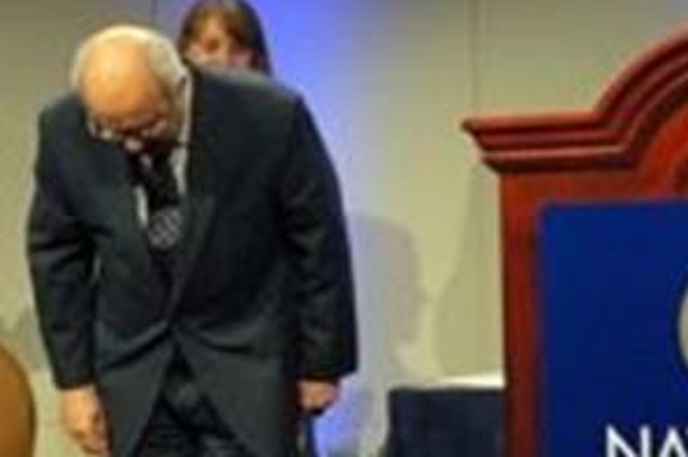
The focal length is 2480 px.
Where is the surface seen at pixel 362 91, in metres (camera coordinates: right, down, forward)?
(0.05, -0.34, 6.19)

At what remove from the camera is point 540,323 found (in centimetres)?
269

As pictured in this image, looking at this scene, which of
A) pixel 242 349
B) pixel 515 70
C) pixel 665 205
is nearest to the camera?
pixel 665 205

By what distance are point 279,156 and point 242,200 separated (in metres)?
0.10

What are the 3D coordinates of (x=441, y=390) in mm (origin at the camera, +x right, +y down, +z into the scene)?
(175, 292, 4492)

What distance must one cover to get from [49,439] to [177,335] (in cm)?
250

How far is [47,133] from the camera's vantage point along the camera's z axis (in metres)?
4.20

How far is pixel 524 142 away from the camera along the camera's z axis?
270 centimetres

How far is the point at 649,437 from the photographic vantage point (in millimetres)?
2575

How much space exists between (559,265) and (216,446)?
5.17 ft

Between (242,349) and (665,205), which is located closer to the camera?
(665,205)

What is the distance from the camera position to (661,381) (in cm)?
257

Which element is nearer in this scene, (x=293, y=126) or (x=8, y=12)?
(x=293, y=126)

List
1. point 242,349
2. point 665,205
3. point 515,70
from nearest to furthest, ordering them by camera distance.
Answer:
point 665,205, point 242,349, point 515,70

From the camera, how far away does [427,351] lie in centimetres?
611

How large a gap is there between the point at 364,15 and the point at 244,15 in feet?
2.30

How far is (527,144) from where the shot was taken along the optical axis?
2.70 m

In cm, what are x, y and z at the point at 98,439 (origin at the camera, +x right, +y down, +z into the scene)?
(-42, 36, 423)

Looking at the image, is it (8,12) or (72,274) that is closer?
(72,274)

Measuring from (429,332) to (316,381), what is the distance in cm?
190

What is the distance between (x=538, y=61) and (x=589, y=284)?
3.32 meters

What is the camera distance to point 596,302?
8.63 ft

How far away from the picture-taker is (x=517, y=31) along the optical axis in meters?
5.96
